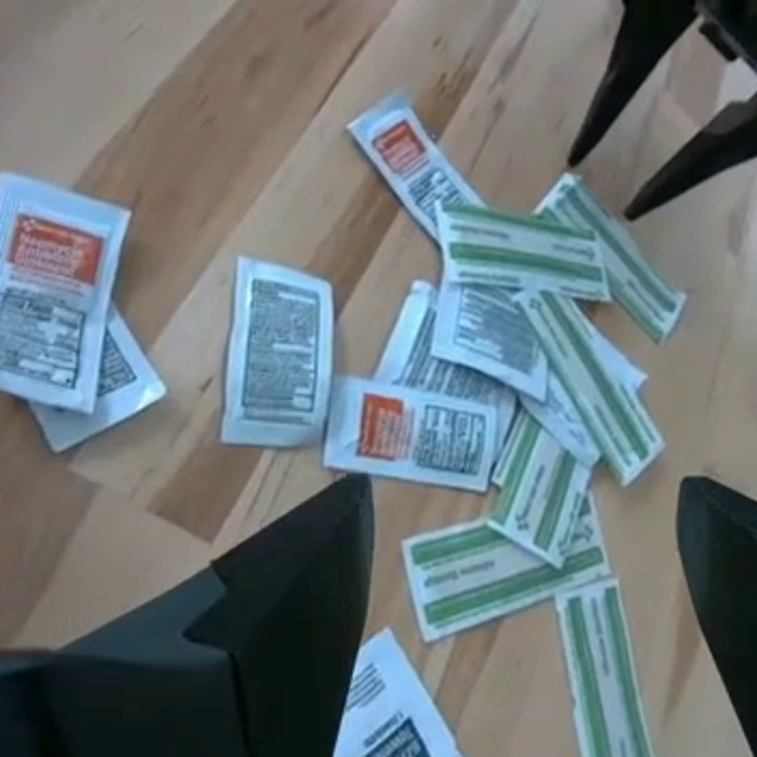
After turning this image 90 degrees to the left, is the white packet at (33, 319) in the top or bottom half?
bottom
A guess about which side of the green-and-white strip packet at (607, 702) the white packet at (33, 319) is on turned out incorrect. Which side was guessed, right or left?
right
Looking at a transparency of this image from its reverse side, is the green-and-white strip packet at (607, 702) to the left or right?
left
